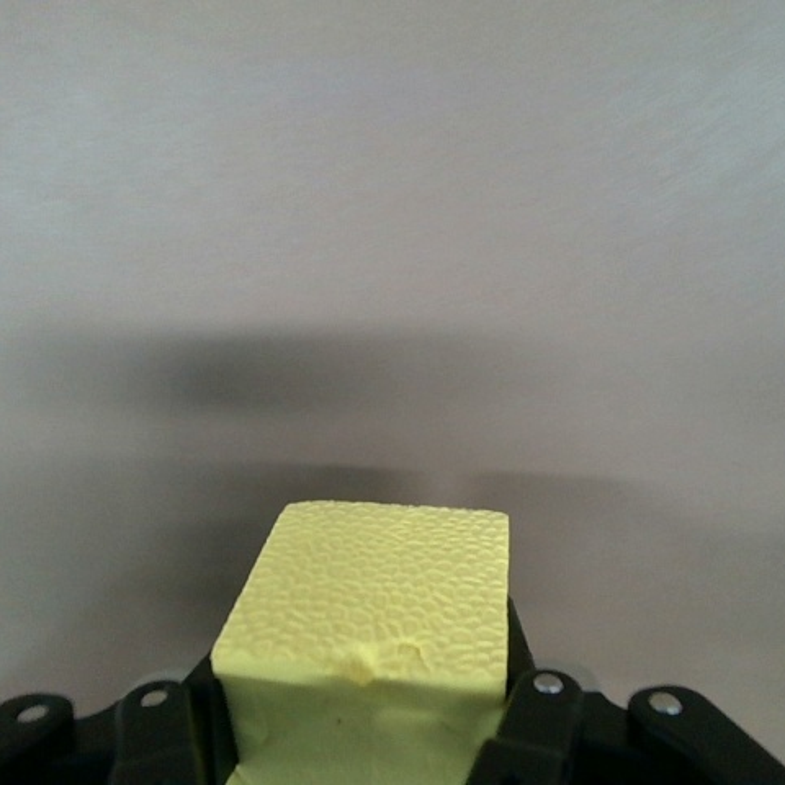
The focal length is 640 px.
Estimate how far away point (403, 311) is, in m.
0.23
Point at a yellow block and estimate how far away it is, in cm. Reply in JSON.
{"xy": [360, 654], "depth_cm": 11.9}
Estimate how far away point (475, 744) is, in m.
0.12
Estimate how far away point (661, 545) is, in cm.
23.4
